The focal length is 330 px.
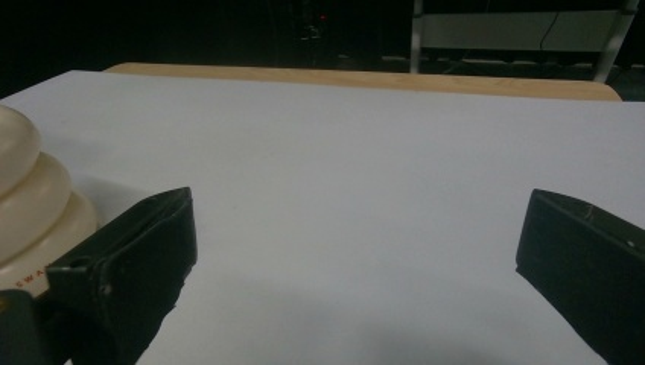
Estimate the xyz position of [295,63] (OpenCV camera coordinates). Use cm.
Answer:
(-13.5, -61.5, 170.8)

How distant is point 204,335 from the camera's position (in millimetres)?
169

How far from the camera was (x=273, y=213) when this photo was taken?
235 millimetres

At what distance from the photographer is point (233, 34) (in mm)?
1451

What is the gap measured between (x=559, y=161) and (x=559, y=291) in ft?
0.72

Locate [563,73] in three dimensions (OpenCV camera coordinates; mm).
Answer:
(1230, -552, 1670)

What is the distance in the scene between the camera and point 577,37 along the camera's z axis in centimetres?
133.0

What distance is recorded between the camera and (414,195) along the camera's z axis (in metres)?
0.23

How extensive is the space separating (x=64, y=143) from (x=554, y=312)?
1.491 feet

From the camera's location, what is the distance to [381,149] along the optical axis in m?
0.28

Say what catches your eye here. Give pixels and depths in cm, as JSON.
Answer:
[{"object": "holder", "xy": [29, 206], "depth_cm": 17.8}]

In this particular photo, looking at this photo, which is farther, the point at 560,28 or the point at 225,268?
the point at 560,28

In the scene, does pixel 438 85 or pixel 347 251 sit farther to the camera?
pixel 438 85

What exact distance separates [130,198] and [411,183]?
0.22 meters

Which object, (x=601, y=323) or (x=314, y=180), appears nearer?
(x=601, y=323)

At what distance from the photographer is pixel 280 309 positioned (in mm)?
176

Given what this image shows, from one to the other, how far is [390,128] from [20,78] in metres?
0.84

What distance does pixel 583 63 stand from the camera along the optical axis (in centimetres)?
168.6
